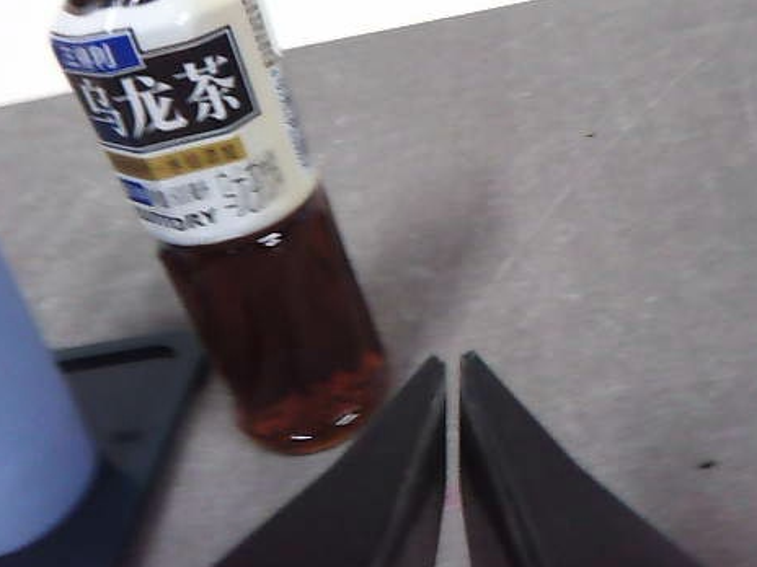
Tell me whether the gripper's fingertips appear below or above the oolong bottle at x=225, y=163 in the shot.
Below
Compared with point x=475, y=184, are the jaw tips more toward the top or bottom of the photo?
Bottom
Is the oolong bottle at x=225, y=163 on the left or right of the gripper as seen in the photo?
Left
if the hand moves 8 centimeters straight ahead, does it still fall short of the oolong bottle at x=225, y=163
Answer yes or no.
Yes
